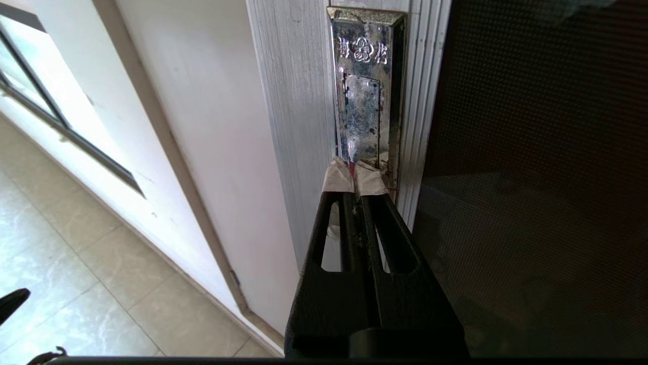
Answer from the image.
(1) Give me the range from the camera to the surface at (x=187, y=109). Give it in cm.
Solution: 60.8 cm
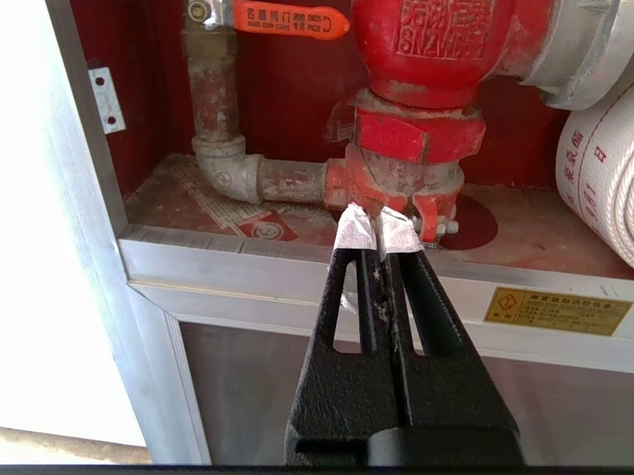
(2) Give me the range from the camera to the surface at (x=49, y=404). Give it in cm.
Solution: 90.3 cm
